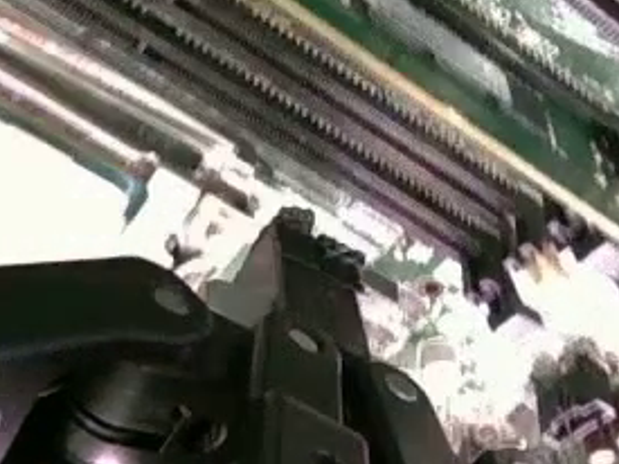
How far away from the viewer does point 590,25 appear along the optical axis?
145 mm

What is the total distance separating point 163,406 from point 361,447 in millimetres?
25

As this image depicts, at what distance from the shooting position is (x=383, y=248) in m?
0.18

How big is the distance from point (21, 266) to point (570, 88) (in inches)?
3.71

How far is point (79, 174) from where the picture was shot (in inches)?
6.32

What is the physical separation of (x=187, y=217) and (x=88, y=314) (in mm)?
68

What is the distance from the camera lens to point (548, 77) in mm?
153

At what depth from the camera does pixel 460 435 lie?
20.6 cm

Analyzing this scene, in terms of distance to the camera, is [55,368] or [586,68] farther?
[586,68]

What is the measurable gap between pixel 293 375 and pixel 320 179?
0.06 m

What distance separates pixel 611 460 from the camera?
0.627ft

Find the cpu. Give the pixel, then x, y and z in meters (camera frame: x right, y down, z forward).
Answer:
(28, 174), at (-0.051, -0.010, 0.161)

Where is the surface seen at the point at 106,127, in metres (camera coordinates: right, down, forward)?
(-0.036, -0.018, 0.158)

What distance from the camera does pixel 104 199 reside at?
0.16m

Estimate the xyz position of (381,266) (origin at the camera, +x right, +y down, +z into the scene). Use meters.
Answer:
(0.014, 0.007, 0.178)

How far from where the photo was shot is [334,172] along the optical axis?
0.16 m

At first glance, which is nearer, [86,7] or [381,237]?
[86,7]
